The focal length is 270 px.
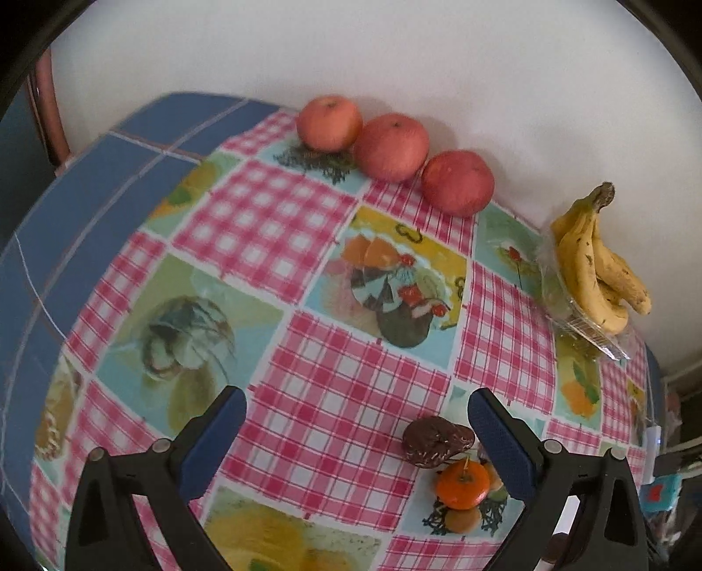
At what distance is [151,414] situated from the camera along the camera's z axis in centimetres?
13.2

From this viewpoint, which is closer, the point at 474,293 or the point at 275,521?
the point at 275,521

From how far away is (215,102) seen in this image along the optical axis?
284 millimetres

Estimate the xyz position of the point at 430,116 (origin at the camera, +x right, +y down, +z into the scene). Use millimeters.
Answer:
(92, -238, 261)

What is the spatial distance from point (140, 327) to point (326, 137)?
24.6 cm

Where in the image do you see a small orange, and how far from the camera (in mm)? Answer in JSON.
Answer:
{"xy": [463, 483], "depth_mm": 136}

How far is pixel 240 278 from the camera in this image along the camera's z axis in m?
0.18

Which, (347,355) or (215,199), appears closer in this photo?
(347,355)

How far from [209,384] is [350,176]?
0.758 feet

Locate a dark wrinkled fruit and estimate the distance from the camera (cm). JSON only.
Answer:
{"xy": [437, 442], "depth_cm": 14.4}

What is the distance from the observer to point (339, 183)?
0.25m

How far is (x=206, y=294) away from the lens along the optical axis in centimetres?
17.4

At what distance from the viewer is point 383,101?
0.870 ft

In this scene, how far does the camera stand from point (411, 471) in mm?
160

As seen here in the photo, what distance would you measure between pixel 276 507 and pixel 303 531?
0.081 ft

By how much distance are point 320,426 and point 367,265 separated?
0.12 m

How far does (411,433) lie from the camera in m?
0.15

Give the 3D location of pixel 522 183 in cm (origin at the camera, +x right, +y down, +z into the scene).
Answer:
(22.0, -16.6, 27.9)
